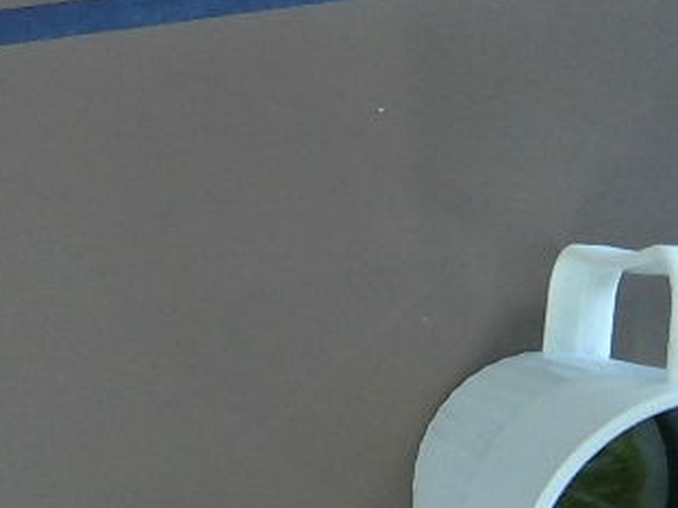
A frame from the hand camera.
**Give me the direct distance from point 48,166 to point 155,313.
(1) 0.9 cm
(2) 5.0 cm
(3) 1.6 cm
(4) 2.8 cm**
2

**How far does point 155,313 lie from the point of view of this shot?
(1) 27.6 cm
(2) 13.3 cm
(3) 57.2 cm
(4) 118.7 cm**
1

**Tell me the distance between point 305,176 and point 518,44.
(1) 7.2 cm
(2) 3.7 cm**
1

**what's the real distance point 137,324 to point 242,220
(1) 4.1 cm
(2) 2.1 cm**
1

